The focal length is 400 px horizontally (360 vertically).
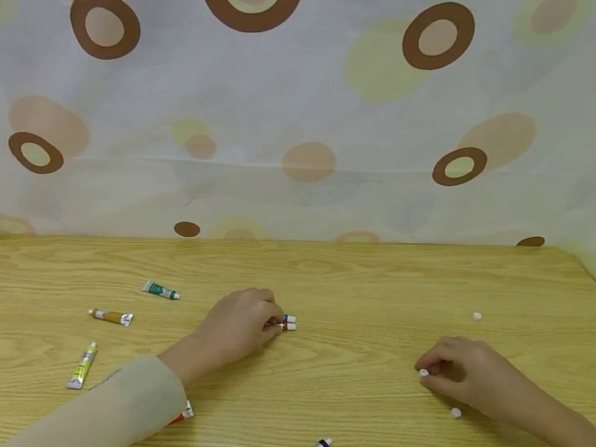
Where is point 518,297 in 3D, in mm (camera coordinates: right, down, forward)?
(327, 123, 640)

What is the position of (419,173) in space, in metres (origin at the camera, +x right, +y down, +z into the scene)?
(0.171, -0.079, 0.589)

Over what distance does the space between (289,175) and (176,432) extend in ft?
1.254

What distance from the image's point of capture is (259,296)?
1.601 ft

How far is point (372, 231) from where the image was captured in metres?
0.686

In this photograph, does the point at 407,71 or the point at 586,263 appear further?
the point at 586,263

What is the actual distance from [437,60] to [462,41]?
30mm

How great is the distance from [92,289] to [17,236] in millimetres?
203

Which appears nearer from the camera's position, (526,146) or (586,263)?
(526,146)

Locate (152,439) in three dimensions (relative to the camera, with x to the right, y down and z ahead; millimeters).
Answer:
(-161, 265, 429)

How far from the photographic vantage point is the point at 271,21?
41.6 cm

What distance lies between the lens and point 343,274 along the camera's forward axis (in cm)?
64.3

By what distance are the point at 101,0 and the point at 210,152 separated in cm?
22.2

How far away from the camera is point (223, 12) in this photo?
1.329 ft

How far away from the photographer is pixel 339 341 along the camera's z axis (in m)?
0.549

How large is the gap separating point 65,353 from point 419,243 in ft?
1.872

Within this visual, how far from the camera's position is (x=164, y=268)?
61.5 cm

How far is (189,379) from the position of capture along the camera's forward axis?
1.371ft

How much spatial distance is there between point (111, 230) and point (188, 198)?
0.165m

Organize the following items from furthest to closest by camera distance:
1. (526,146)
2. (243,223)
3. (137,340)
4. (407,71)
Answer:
(243,223) → (526,146) → (137,340) → (407,71)

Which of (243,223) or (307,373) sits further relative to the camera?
(243,223)

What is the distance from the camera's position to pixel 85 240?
64.8cm

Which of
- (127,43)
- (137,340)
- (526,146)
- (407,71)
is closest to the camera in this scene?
(127,43)
